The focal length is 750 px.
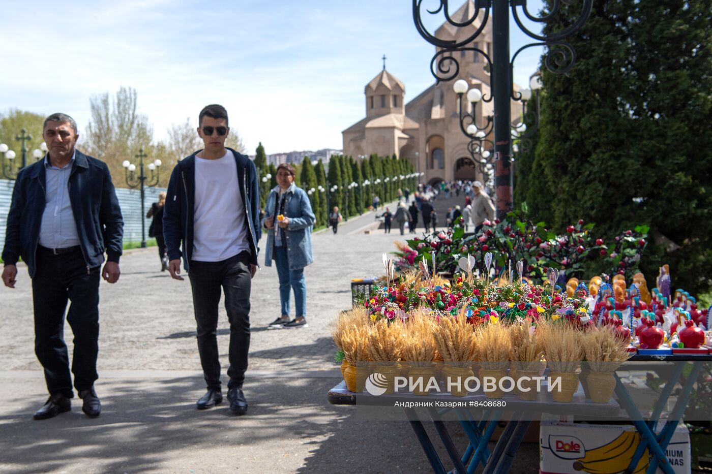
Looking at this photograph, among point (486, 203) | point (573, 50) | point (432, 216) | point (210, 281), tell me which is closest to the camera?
point (210, 281)

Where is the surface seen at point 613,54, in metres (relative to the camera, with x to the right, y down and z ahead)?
(2.48, -1.77, 7.24)

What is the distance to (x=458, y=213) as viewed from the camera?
98.9ft

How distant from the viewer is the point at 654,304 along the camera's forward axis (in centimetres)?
395

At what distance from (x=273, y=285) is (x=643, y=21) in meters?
7.76

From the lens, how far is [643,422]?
2939 millimetres

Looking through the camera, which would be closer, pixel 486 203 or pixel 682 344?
pixel 682 344

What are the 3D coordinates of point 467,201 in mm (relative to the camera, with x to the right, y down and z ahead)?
(5740, -1839, 38781)

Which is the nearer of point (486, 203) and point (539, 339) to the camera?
point (539, 339)

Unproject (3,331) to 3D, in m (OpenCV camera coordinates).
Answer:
(-4.00, 1.07, 8.52)

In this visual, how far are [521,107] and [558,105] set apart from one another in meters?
71.4

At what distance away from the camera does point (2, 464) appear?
384cm

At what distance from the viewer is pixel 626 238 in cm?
561

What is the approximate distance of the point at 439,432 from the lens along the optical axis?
2803mm

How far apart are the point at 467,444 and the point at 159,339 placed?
184 inches

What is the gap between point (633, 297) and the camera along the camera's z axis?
4.00 m

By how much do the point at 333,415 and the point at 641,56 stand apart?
497 cm

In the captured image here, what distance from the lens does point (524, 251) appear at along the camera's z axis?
5.48 meters

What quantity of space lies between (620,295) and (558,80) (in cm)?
406

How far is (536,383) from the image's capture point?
8.61 ft

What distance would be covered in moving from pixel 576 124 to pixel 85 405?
5242 mm

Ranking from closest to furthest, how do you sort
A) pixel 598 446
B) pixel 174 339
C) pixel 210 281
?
pixel 598 446, pixel 210 281, pixel 174 339

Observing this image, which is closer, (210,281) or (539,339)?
(539,339)
